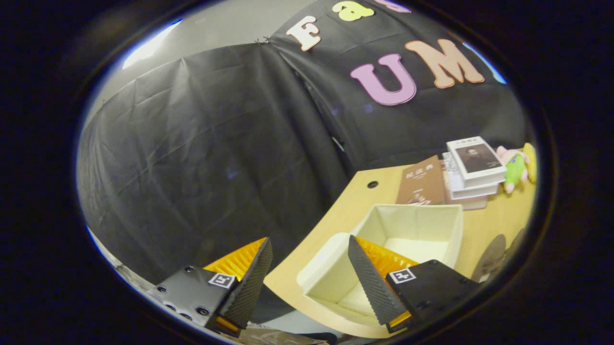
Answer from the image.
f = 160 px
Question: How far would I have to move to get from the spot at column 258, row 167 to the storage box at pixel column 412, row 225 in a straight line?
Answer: 63.3 centimetres.

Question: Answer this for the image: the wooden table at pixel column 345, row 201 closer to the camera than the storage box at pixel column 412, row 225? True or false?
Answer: False.

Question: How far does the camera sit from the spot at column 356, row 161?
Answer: 100.3 centimetres.

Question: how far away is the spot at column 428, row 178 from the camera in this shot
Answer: 41.4 centimetres.

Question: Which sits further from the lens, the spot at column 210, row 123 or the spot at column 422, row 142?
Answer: The spot at column 422, row 142.

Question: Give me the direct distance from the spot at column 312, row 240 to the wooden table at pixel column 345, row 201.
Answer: 25.6 centimetres.

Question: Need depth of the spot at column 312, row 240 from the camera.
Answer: 54.7 centimetres.

